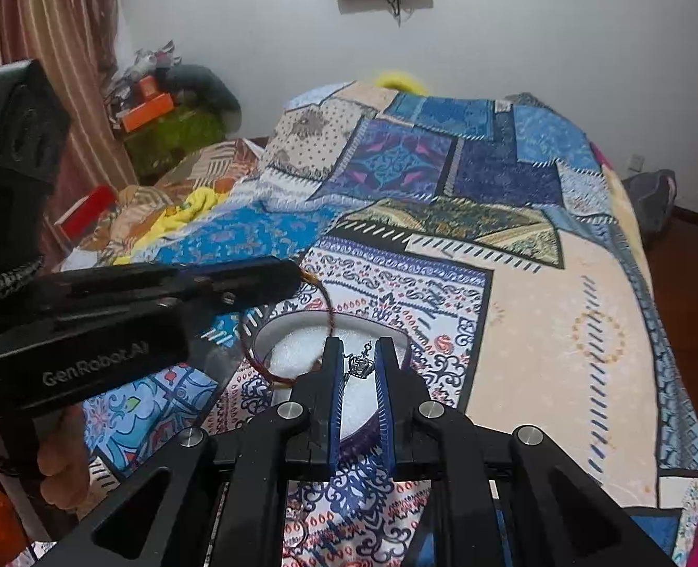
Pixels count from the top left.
Relative to the spot at pixel (592, 378), the spot at pixel (307, 204) is further back by 299mm.
The spot at pixel (569, 306) sits 231mm from the camera.
Of the spot at pixel (336, 156) and the spot at pixel (555, 254), the camera is closer to the spot at pixel (555, 254).
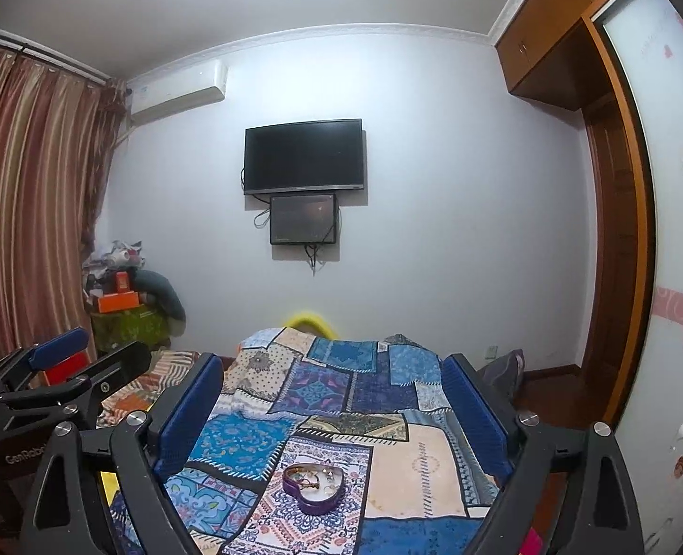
Relative to the spot at pixel (486, 399), the spot at pixel (386, 185) is further back by 1549mm.
The spot at pixel (194, 187) sits 1741mm from the camera.
Of the spot at pixel (294, 458) and the spot at pixel (331, 95), the camera is closer to the spot at pixel (294, 458).
